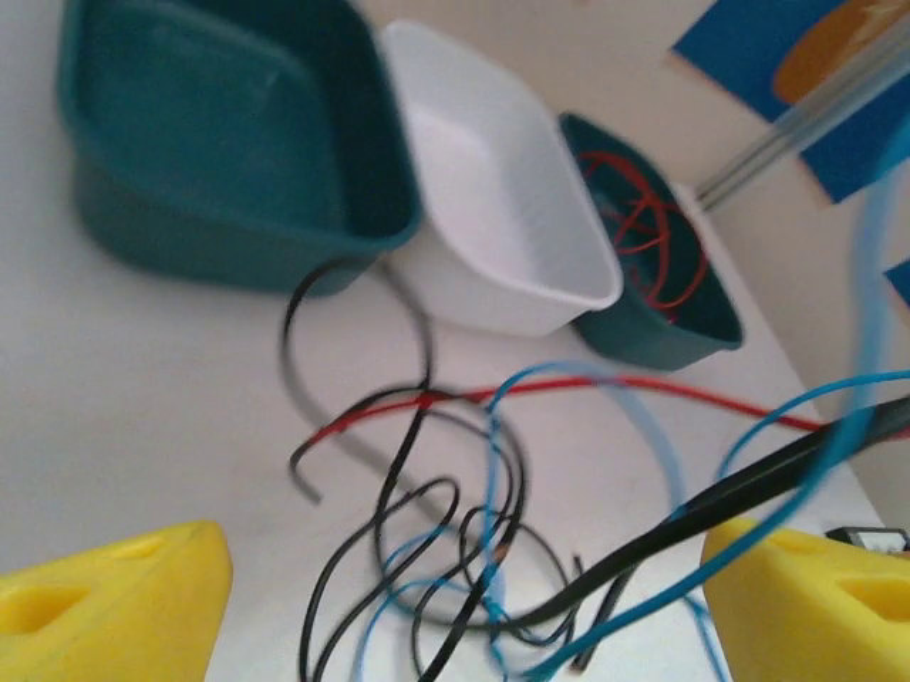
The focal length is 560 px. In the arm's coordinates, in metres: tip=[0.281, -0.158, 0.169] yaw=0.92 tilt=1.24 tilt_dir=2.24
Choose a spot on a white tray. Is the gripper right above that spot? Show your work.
White tray: pixel (484, 199)
Spot straight below the gripper: below the picture
Error right in the picture ≈ 0.123 m
Error up in the picture ≈ 0.358 m
Picture right, in the arm's axes = (cos(yaw), sin(yaw)) = (cos(0.92), sin(0.92)) = (0.606, 0.796)
Picture up, in the arm's axes = (-sin(yaw), cos(yaw)) = (-0.796, 0.606)
Move = error right × picture right + error up × picture up = 0.123 × (0.606, 0.796) + 0.358 × (-0.796, 0.606) = (-0.210, 0.315) m
New position = tip + move = (0.281, -0.158) + (-0.210, 0.315) = (0.071, 0.157) m
Length of the move = √((-0.210)² + 0.315²) = 0.379 m
Lined up (within 0.02 m)? 0.379 ≥ 0.02, so no
